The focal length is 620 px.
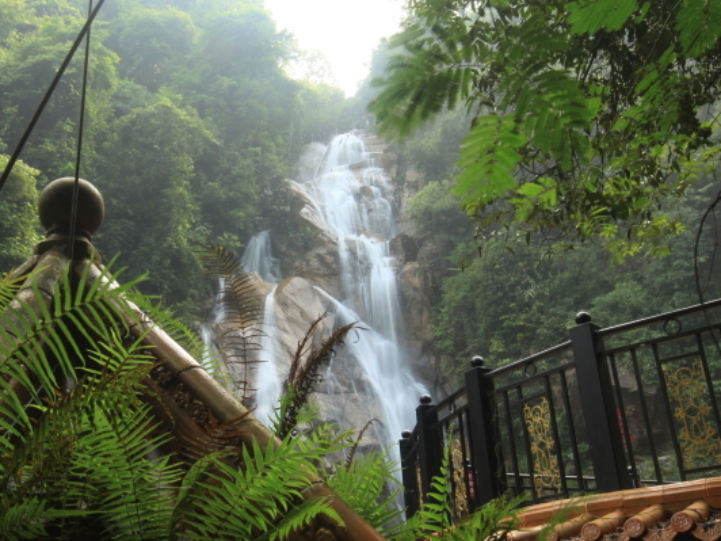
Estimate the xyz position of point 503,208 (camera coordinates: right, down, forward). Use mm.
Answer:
(1041, -453, 5014)

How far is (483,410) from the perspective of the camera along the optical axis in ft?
15.8

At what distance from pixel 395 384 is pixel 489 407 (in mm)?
14061

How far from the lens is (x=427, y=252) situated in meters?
23.4

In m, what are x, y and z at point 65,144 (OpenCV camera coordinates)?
(-8.83, -3.76, 17.68)

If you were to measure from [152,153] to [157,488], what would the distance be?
19.7 metres

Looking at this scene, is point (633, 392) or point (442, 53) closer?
point (442, 53)

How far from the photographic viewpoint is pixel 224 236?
68.1 ft

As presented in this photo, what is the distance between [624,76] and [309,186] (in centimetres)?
2201

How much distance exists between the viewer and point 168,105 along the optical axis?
19.1 m

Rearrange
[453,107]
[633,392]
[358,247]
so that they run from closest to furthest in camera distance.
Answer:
1. [453,107]
2. [633,392]
3. [358,247]

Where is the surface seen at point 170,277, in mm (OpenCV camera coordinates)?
(-5721, 207, 17780)

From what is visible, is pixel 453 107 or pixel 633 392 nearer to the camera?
pixel 453 107

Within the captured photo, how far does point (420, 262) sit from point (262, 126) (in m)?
8.98

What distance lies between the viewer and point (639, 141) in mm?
3500

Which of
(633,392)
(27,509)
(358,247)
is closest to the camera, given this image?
(27,509)

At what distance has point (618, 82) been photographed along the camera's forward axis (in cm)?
373

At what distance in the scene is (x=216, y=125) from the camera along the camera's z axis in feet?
81.4

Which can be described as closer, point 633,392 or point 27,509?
point 27,509

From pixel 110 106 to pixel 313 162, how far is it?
386 inches

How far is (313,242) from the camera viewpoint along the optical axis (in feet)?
71.2

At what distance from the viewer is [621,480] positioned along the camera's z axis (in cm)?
400

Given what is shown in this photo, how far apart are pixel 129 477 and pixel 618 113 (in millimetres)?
3984
